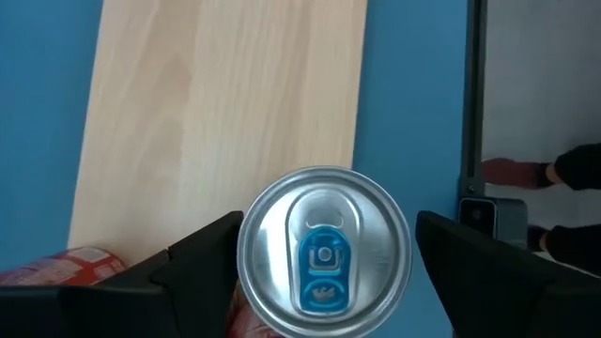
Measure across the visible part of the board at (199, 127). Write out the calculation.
Physical size ≈ 19.1 cm
Endpoints: (87, 117), (353, 142)
Size in the image = sqrt((353 - 87)^2 + (142 - 117)^2) = 267 px
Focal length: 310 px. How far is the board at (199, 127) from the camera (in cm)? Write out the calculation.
Distance from the camera = focal length * physical size / size in the image = 310 * 19.1 / 267 = 22.2 cm
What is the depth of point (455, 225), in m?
0.090
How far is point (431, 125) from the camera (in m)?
0.276
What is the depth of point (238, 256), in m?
0.088
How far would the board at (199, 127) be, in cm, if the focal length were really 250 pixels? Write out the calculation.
Distance from the camera = focal length * physical size / size in the image = 250 * 19.1 / 267 = 17.9 cm
